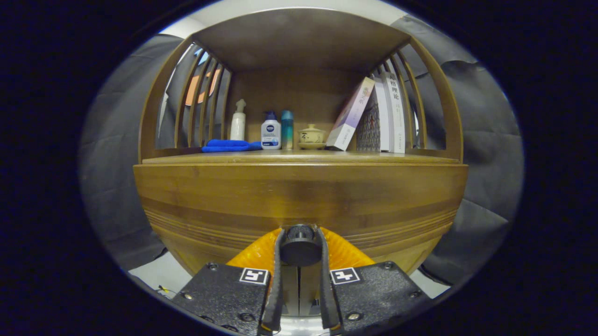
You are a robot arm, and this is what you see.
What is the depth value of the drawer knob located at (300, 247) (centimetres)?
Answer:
10.0 centimetres.
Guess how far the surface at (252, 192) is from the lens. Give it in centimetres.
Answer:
Approximately 13.4 centimetres.
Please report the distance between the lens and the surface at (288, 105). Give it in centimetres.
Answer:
Around 45.9 centimetres.
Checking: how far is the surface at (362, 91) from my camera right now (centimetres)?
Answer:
Depth: 29.5 centimetres.
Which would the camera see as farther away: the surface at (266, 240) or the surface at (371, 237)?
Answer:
The surface at (371, 237) is deeper.
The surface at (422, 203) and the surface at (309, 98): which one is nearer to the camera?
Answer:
The surface at (422, 203) is nearer.
